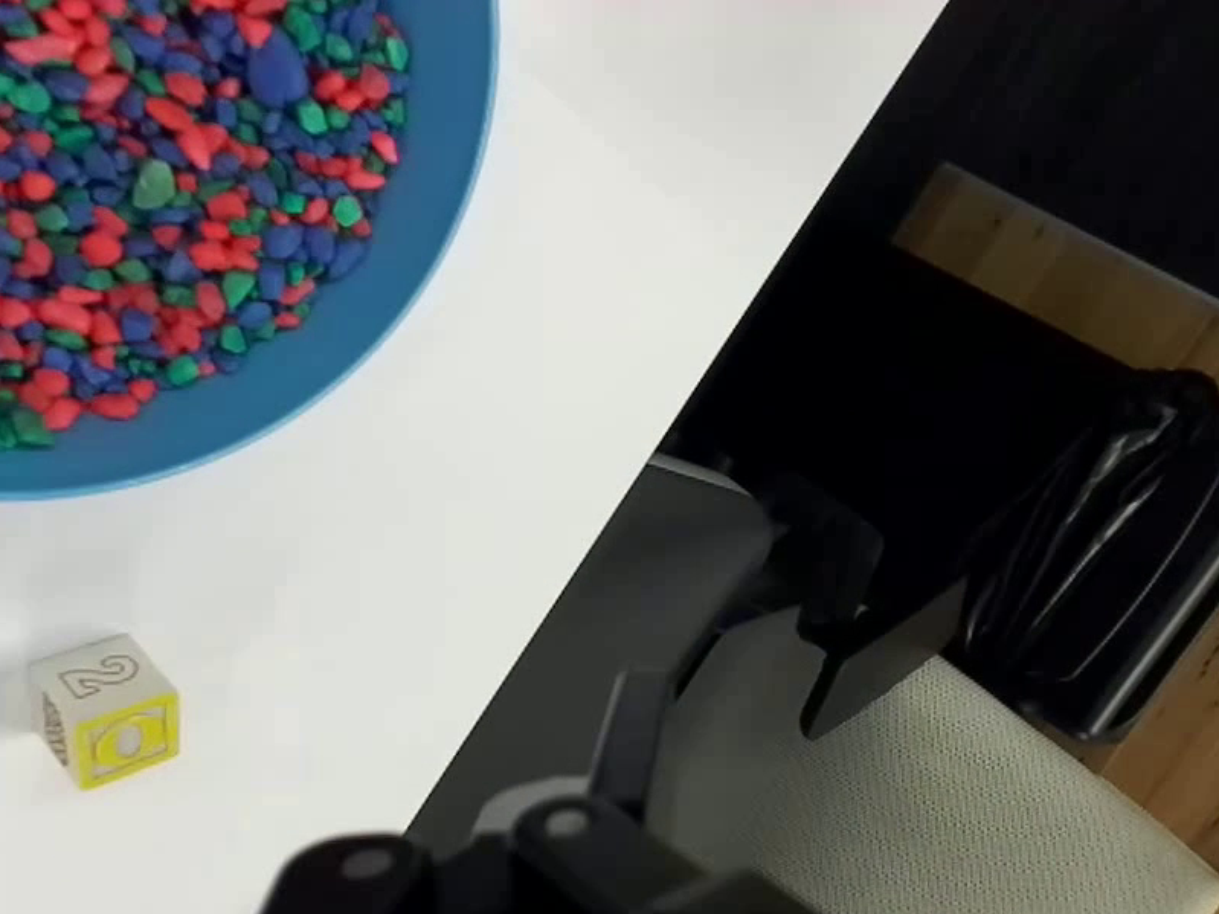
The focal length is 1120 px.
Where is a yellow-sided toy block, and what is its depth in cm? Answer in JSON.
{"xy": [109, 696], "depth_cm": 35.0}
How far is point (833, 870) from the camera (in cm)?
109.2
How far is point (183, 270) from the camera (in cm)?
26.9
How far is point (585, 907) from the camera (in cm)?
10.2
